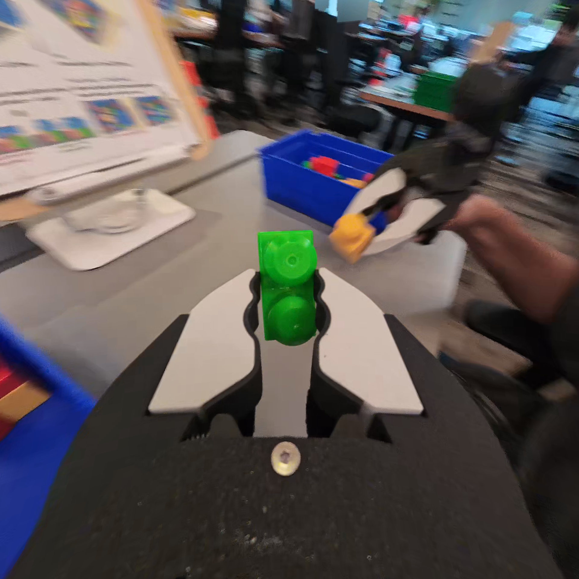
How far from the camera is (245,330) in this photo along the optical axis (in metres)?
0.085

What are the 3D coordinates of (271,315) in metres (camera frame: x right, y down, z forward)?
(-0.009, 0.013, 0.125)

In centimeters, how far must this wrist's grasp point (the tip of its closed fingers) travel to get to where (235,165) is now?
62.8

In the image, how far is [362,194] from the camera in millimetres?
281

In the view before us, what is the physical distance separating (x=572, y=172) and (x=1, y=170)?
15.799 ft

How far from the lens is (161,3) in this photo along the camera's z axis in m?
1.903

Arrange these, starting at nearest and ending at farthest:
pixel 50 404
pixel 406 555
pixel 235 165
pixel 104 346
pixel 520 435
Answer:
1. pixel 406 555
2. pixel 50 404
3. pixel 104 346
4. pixel 520 435
5. pixel 235 165

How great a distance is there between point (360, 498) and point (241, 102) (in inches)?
148.58

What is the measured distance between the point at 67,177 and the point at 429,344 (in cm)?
51.2

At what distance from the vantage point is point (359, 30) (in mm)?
3259

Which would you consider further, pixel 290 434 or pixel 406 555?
pixel 290 434

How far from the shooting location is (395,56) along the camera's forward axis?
432.0 cm

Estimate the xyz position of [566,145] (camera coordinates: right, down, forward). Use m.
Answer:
(4.248, -2.216, 3.730)

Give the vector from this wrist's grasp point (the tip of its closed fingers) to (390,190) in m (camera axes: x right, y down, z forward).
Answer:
(0.114, -0.101, 0.129)

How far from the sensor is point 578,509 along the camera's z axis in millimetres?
237

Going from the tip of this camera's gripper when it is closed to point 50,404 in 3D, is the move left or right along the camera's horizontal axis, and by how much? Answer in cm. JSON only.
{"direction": "left", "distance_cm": 24.4}

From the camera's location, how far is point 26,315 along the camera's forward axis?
314mm

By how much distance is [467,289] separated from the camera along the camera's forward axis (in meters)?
1.467

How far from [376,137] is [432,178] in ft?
11.424

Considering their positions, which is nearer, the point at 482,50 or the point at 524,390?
the point at 524,390

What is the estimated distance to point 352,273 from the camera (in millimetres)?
429

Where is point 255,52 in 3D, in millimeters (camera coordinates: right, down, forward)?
(-673, -4750, 4859)

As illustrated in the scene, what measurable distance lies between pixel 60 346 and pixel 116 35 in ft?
1.319

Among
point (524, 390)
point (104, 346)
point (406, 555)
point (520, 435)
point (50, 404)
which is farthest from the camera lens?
point (524, 390)

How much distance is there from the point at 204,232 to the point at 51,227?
0.836ft

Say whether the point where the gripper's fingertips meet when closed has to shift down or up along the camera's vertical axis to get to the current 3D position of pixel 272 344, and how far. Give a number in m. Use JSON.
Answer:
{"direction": "down", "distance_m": 0.083}

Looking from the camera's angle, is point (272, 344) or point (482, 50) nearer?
point (272, 344)
